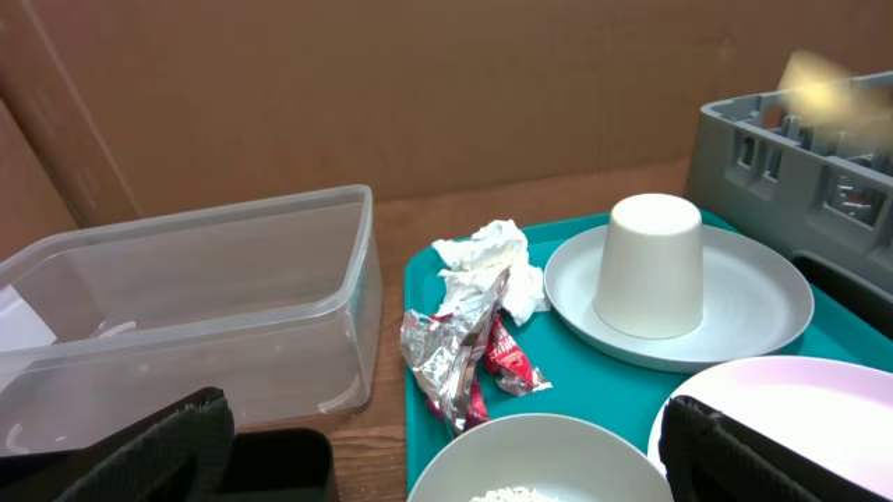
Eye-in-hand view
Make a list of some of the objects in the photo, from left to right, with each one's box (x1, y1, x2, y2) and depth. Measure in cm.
1. clear plastic container: [0, 185, 381, 456], 44.1 cm
2. black container: [0, 429, 339, 502], 25.7 cm
3. silver foil wrapper: [400, 269, 509, 435], 28.7 cm
4. teal tray: [405, 213, 893, 491], 28.5 cm
5. white bowl: [409, 414, 673, 502], 22.6 cm
6. crumpled white tissue: [433, 220, 550, 325], 36.4 cm
7. white plate: [544, 226, 813, 372], 33.9 cm
8. white cup: [594, 194, 703, 339], 30.2 cm
9. pink plate: [647, 356, 893, 499], 24.7 cm
10. gray plastic crate: [686, 91, 893, 304], 32.3 cm

